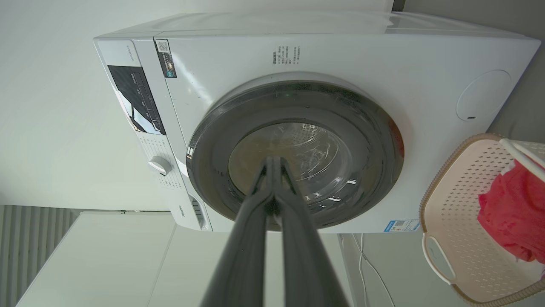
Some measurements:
How far does the camera sit from pixel [232, 82]? Use cm. Return JSON.
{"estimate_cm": 40.1}
Say the depth of pixel [242, 115]. Use cm. Return JSON.
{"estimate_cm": 38.7}
Tell me the distance between the camera and pixel [500, 98]. Use cm. Return JSON.
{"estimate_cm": 41.6}
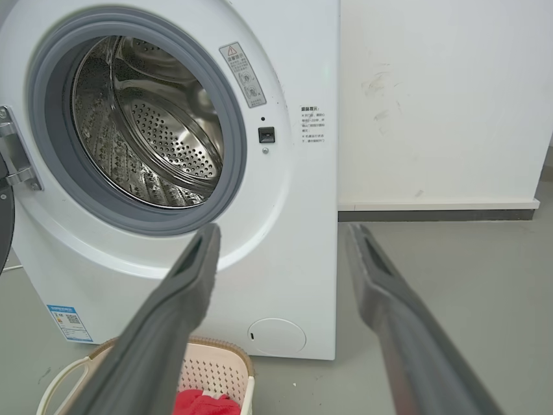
How far does the camera sit from pixel [242, 153]? Use cm. Return JSON.
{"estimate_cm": 47.5}
Say the depth of pixel [535, 76]. Use cm. Return JSON.
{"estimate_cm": 88.4}
Tell me the distance between the camera and pixel [374, 23]. Use cm. Return JSON.
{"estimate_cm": 87.2}
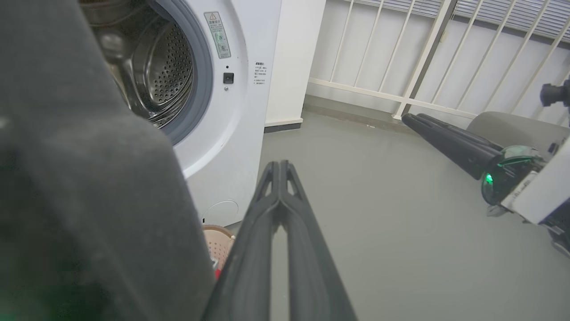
How far does the camera sit from pixel [343, 211]? Use cm. Return JSON.
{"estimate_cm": 85.1}
Say the depth of pixel [409, 191]. Use cm. Return JSON.
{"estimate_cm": 103.3}
Tell me the distance between the camera and pixel [406, 202]. Use cm. Return JSON.
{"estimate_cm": 95.5}
